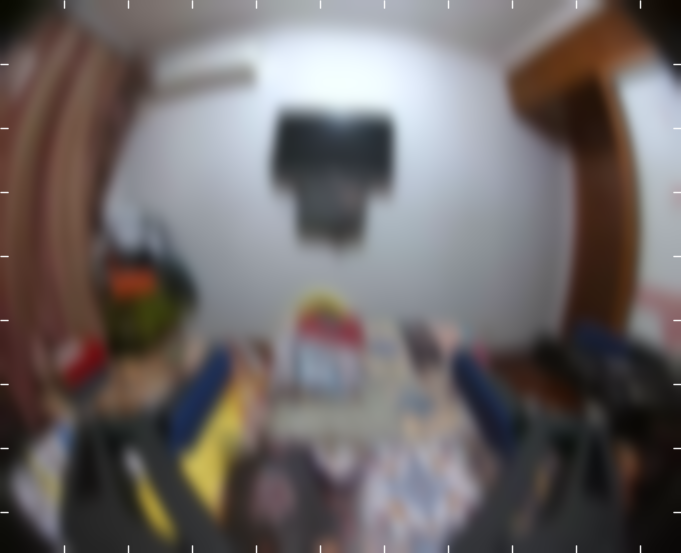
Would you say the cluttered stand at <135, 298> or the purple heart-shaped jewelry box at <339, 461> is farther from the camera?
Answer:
the cluttered stand
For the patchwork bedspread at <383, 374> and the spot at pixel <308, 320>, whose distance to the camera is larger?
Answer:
the spot at pixel <308, 320>
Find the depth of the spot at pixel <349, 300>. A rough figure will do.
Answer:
6 feet
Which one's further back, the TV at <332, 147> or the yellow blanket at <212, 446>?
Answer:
the TV
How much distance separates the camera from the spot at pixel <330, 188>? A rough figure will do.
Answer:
5 feet
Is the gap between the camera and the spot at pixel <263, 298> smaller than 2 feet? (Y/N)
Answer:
N
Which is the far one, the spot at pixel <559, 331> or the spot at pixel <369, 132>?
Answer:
the spot at pixel <559, 331>
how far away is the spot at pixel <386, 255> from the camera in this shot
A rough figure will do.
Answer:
5 feet
